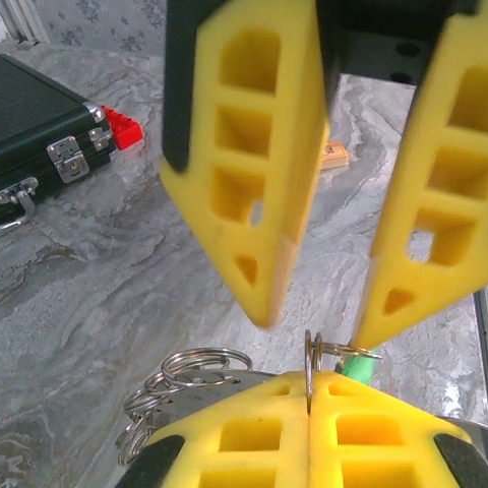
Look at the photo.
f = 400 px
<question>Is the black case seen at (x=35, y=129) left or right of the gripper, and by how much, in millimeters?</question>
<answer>Left 238 millimeters</answer>
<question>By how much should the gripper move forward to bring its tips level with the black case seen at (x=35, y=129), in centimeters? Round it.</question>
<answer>Approx. 28 centimeters</answer>
